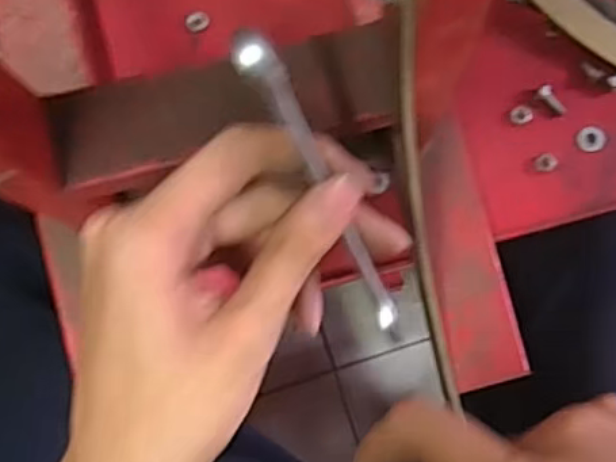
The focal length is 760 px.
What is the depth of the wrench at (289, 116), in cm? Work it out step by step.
Opposite edges: (235, 37), (398, 331)
True span parallel to the image plane ~ 11.0 cm
Span in the image = sqrt((398 - 235)**2 + (331 - 37)**2) = 336 px
Depth = focal length * true span / span in the image = 760 * 11.0 / 336 = 24.9 cm
